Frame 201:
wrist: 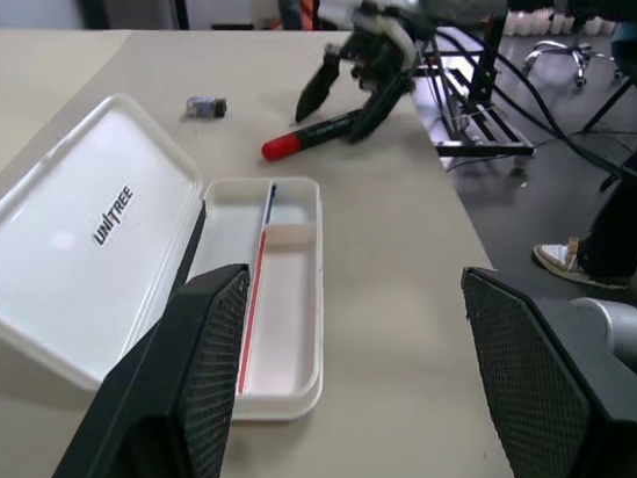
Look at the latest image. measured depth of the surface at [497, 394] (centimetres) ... 8.4
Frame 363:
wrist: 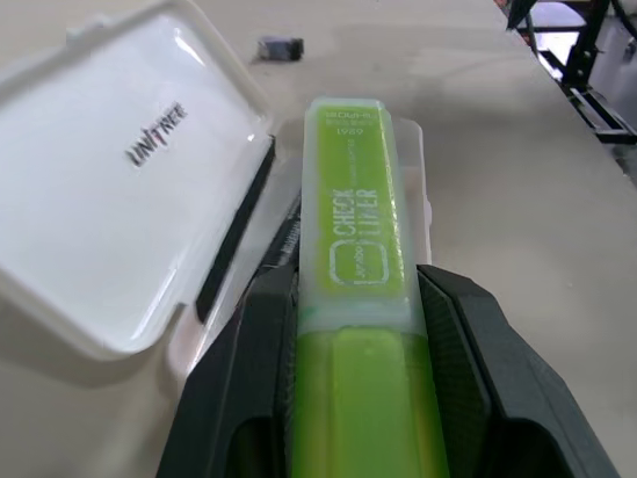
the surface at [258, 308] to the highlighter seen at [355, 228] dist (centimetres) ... 3.1
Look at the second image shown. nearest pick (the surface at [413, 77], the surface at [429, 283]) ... surface at [429, 283]
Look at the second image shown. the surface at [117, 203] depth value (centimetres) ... 18.2
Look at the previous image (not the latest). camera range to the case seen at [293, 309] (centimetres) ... 25.0
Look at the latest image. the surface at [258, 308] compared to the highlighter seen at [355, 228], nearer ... surface at [258, 308]
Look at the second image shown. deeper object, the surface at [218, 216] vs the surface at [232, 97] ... surface at [232, 97]
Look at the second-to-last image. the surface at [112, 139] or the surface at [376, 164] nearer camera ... surface at [112, 139]
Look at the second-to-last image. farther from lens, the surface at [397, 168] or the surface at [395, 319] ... surface at [397, 168]
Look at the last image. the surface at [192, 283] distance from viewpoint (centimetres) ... 18.5
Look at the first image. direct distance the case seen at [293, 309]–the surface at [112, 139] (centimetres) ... 14.1
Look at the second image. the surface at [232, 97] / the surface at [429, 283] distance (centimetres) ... 23.5
